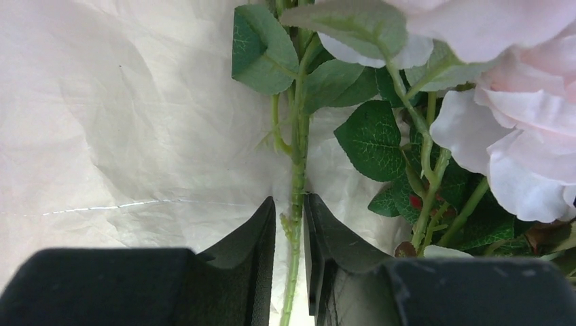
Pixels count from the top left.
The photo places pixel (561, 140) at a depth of 74 millimeters.
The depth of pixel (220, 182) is 143 millimeters.
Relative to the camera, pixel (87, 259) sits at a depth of 33 millimeters.
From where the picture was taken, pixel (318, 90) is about 112 millimeters away.
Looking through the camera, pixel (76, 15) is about 109 millimeters away.
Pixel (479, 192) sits 114 millimeters from the camera.
